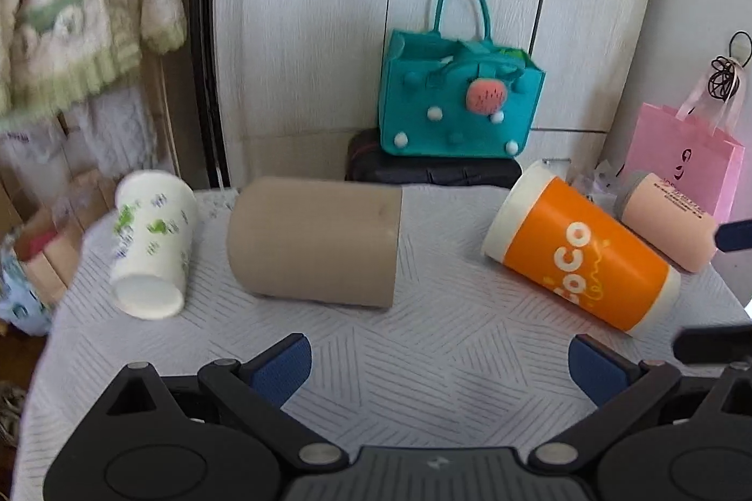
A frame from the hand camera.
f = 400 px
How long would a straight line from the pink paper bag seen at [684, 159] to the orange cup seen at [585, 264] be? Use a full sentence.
The segment joining the pink paper bag seen at [684, 159] and the orange cup seen at [585, 264] has a length of 28.7in.

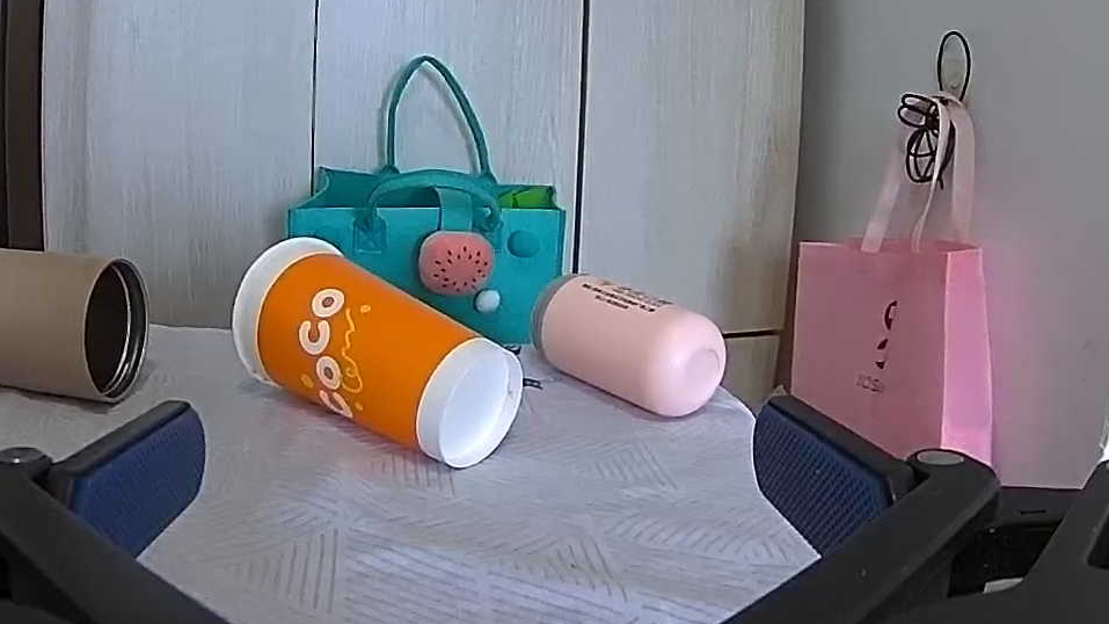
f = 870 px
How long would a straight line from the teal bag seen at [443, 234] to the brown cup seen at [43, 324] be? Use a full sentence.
The segment joining the teal bag seen at [443, 234] and the brown cup seen at [43, 324] has a length of 20.7in.

